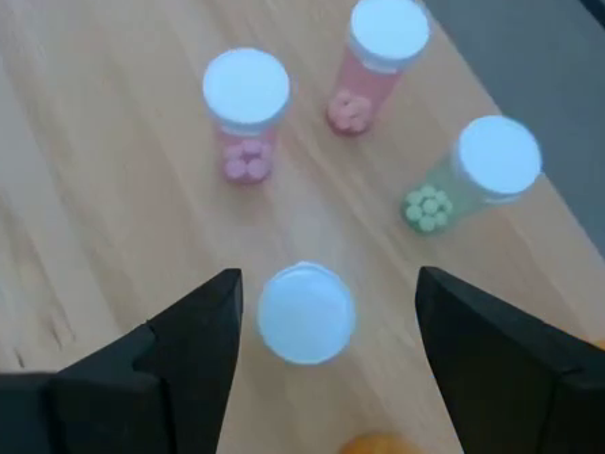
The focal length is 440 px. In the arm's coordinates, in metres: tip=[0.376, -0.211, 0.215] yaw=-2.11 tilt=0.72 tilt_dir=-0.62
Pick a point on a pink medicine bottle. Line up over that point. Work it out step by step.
Pink medicine bottle: at (388, 38)
Going straight down, the gripper lands at: (305, 320)
Gap right in the picture ~ 0.021 m
Gap up in the picture ~ 0.082 m
Picture right, in the arm's axes = (cos(yaw), sin(yaw)) = (cos(-2.11), sin(-2.11)) = (-0.513, -0.858)
Picture up, in the arm's axes = (-sin(yaw), cos(yaw)) = (0.858, -0.513)
Move = gap right * picture right + gap up * picture up = 0.021 * (-0.513, -0.858) + 0.082 * (0.858, -0.513) = (0.060, -0.060) m
Target = tip + move = (0.376, -0.211) + (0.060, -0.060) = (0.436, -0.271) m
Length of the move = sqrt(0.060**2 + (-0.060)**2) = 0.085 m
Lined up before the move (within 0.02 m)? 0.085 >= 0.02, so no
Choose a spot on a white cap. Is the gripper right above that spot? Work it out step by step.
White cap: at (247, 86)
Going straight down, the gripper lands at: (305, 320)
Gap right in the picture ~ -0.025 m
Gap up in the picture ~ 0.061 m
Picture right, in the arm's axes = (cos(yaw), sin(yaw)) = (cos(-2.11), sin(-2.11)) = (-0.513, -0.858)
Picture up, in the arm's axes = (-sin(yaw), cos(yaw)) = (0.858, -0.513)
Move = gap right * picture right + gap up * picture up = -0.025 * (-0.513, -0.858) + 0.061 * (0.858, -0.513) = (0.065, -0.010) m
Target = tip + move = (0.376, -0.211) + (0.065, -0.010) = (0.441, -0.221) m
Length of the move = sqrt(0.065**2 + (-0.010)**2) = 0.066 m
Lined up (within 0.02 m)? 0.066 >= 0.02, so no
